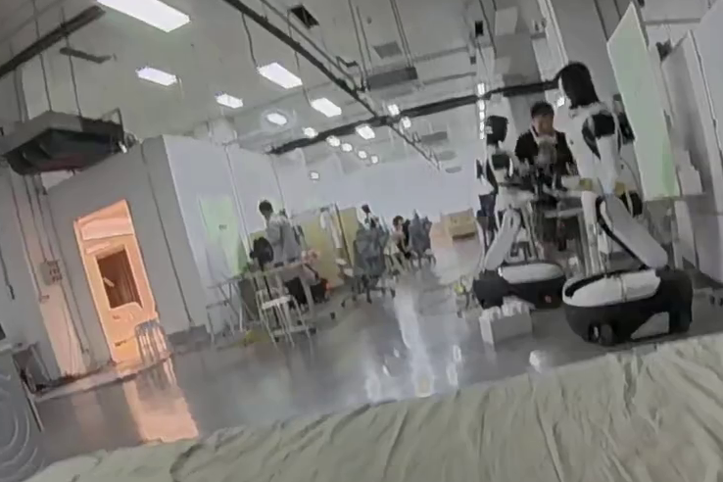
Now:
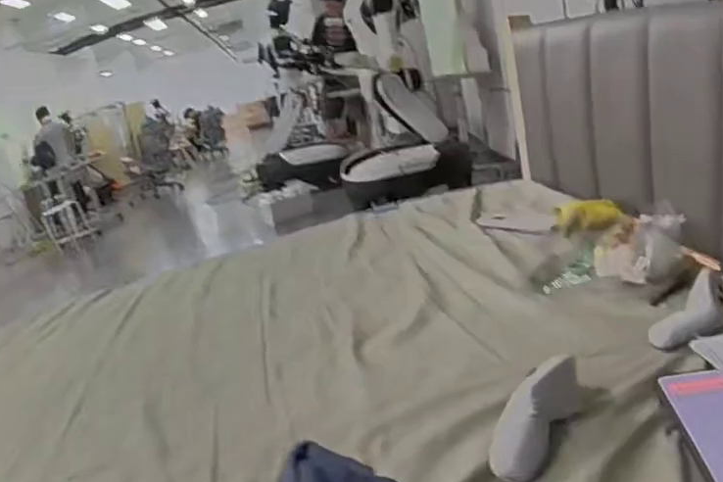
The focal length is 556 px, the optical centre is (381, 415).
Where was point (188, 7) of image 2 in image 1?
[394, 116]
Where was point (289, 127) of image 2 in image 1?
[507, 244]
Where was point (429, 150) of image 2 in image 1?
[651, 276]
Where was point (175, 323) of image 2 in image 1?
[456, 458]
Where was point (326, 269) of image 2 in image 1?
[607, 417]
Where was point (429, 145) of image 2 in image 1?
[650, 271]
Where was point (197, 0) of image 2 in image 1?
[403, 110]
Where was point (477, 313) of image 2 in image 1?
out of view
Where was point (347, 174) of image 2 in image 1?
[569, 297]
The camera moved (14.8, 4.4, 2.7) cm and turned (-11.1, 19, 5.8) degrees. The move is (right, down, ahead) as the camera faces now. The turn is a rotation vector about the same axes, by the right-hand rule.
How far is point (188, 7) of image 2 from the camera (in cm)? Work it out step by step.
Match in image 1: (394, 116)
Lens distortion: too large to triangulate
Depth ≈ 558.9 cm
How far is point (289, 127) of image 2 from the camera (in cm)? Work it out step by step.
Match in image 1: (507, 244)
Lens distortion: too large to triangulate
Depth ≈ 376.3 cm
